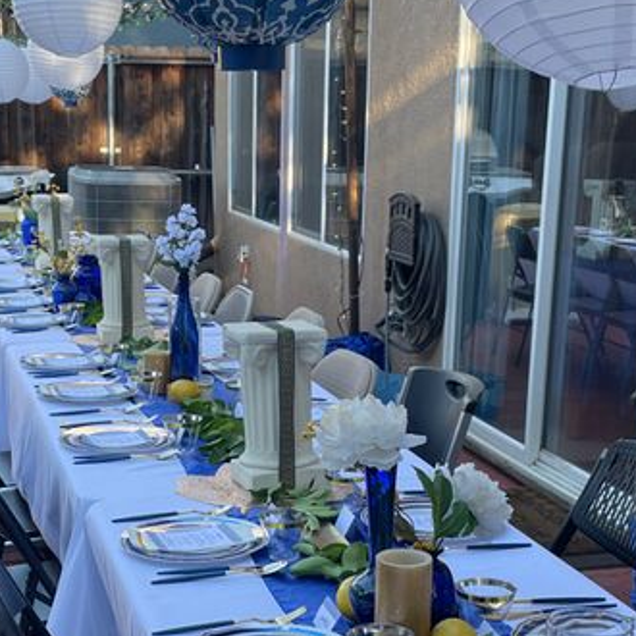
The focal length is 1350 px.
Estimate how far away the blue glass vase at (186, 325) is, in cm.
417.2
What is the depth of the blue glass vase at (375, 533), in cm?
227.3
